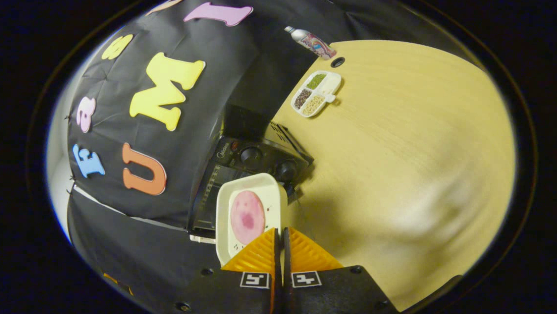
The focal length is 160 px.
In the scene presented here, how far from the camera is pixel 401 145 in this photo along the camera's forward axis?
0.182 m

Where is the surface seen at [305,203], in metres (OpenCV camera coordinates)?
(0.057, 0.108, 0.307)

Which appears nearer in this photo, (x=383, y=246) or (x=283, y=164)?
(x=383, y=246)

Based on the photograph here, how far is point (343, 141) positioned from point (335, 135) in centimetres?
2.7

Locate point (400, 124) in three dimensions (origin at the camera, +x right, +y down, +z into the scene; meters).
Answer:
(0.193, -0.063, 0.190)

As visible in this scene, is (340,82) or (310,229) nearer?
(310,229)

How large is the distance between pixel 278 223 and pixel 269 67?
626 millimetres

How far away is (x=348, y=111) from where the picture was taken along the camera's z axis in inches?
11.46

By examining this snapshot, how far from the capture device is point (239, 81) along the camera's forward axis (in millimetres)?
544

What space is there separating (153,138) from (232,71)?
19.07 inches

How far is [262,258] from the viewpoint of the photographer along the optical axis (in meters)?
0.084

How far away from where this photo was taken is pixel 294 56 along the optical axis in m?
0.523

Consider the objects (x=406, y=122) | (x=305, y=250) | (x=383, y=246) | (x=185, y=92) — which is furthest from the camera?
(x=185, y=92)

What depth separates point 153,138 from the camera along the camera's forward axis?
1.813 ft

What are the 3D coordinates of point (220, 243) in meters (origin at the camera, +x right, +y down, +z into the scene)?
(-0.087, 0.145, 0.189)

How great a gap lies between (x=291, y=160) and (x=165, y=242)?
0.878 meters

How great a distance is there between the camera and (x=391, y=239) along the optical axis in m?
0.143

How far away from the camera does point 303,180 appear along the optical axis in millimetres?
338

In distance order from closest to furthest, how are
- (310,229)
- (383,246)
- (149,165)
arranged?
(383,246) → (310,229) → (149,165)

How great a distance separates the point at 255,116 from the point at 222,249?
0.341 m

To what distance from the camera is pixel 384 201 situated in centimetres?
17.8

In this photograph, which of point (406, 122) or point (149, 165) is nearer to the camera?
point (406, 122)

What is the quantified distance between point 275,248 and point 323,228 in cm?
18.5
